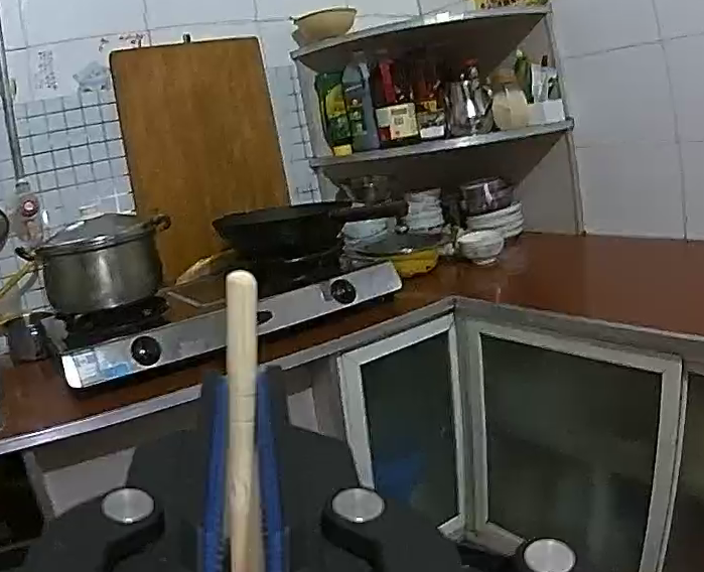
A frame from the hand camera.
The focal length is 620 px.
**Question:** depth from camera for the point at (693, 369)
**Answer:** ~89.0 cm

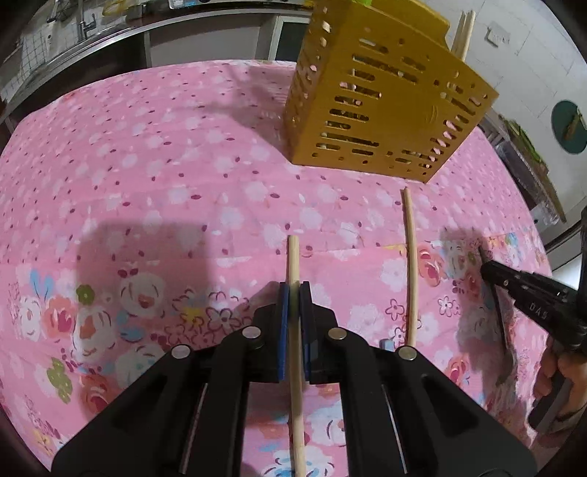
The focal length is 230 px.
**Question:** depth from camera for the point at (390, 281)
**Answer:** ~14.5 cm

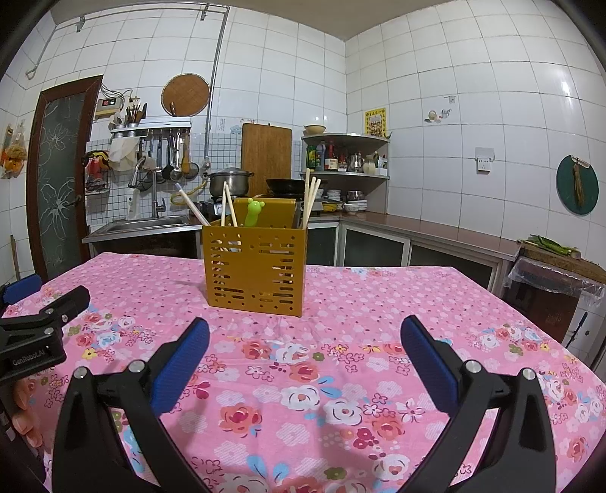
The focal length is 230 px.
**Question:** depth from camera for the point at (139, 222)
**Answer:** ~113.4 cm

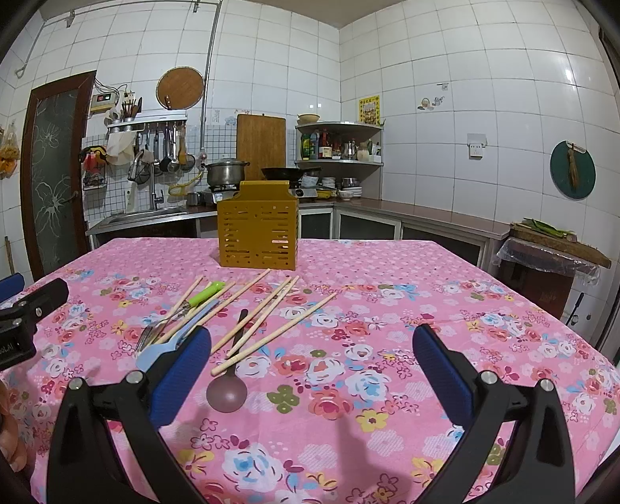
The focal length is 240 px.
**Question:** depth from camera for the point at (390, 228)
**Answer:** ~130.4 cm

